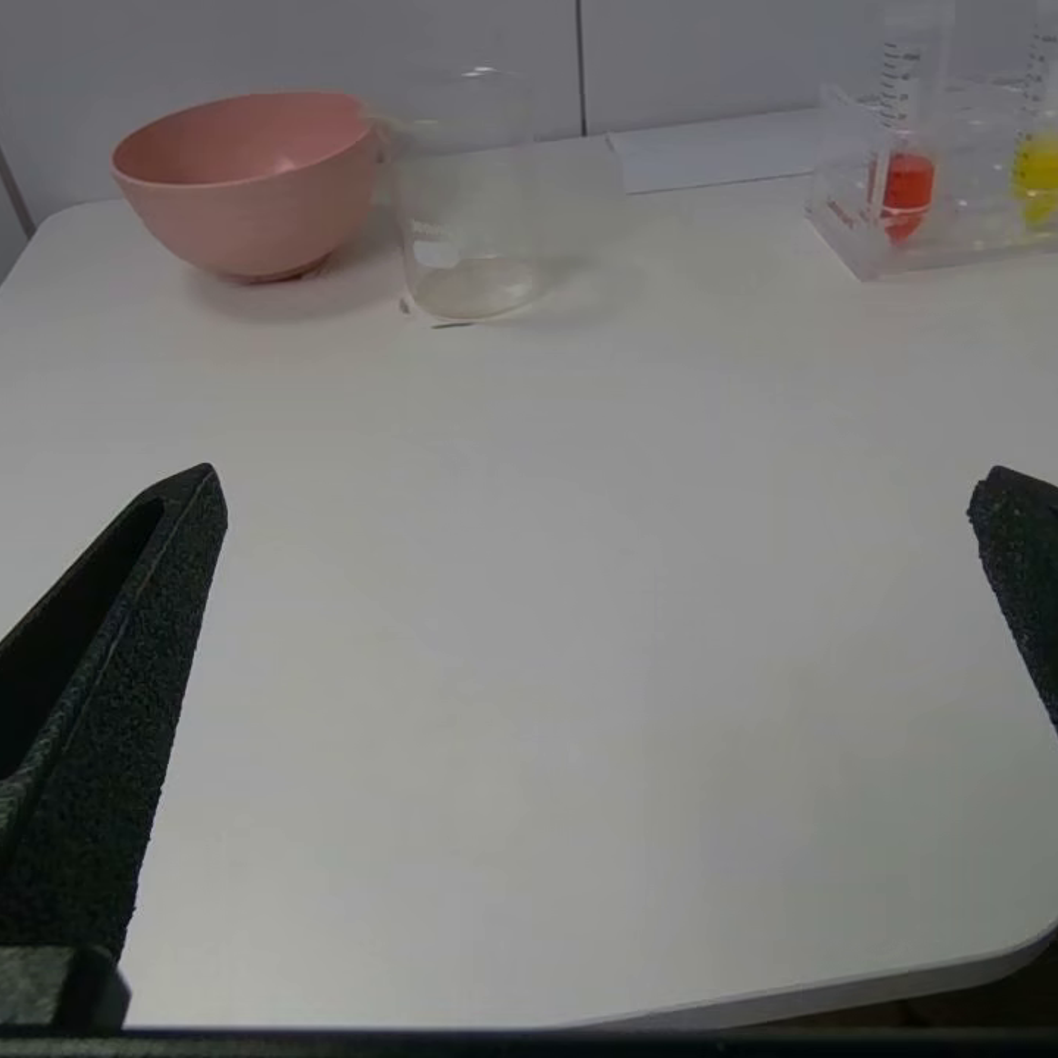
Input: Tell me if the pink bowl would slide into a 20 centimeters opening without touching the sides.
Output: yes
